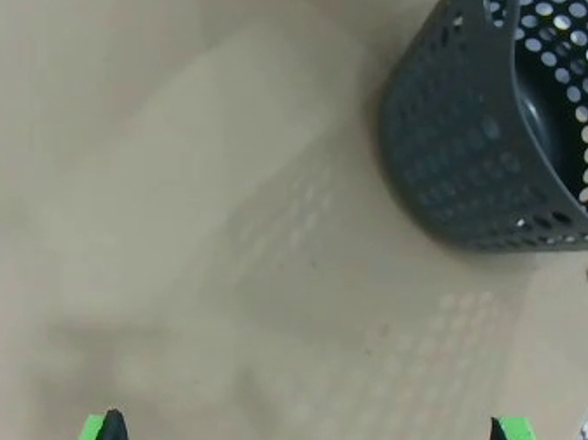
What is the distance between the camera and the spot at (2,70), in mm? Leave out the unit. 433
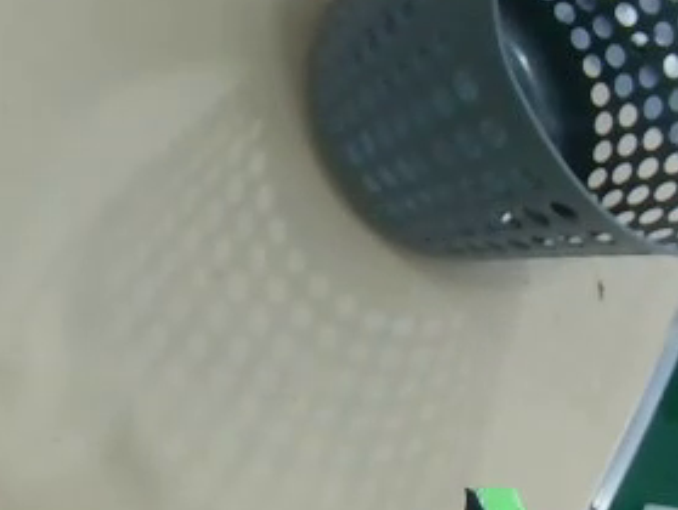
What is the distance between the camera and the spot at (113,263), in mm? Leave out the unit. 447
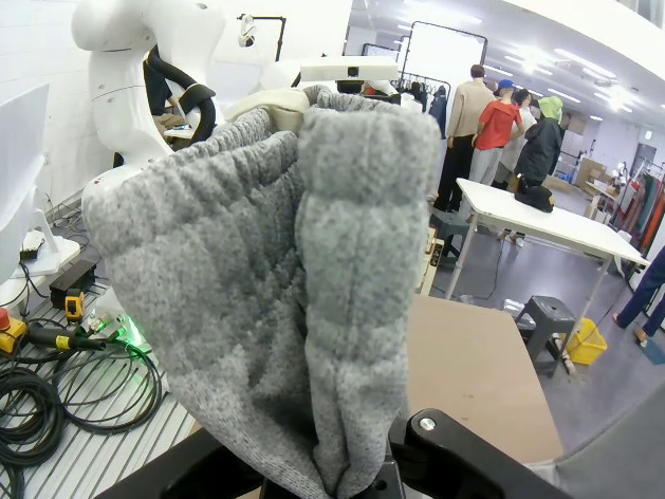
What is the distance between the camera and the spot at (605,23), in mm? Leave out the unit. 2800
